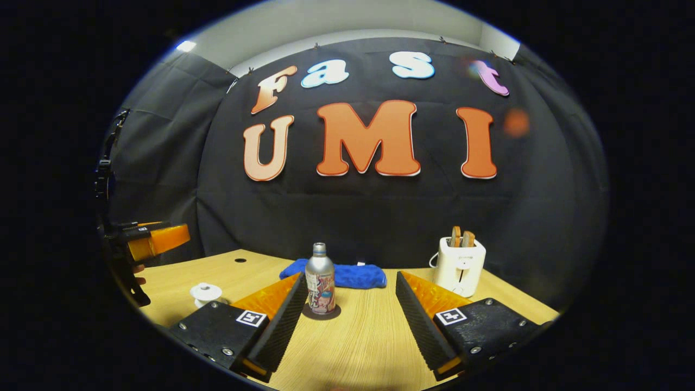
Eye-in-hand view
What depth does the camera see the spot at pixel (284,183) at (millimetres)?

666 millimetres

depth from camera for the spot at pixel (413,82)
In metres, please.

0.525 metres

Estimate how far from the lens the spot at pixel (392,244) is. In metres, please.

0.577 metres

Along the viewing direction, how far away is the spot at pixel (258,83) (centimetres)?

78.3 centimetres

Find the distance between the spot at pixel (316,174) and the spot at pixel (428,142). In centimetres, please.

41.4 centimetres

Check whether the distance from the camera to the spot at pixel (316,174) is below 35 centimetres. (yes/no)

No

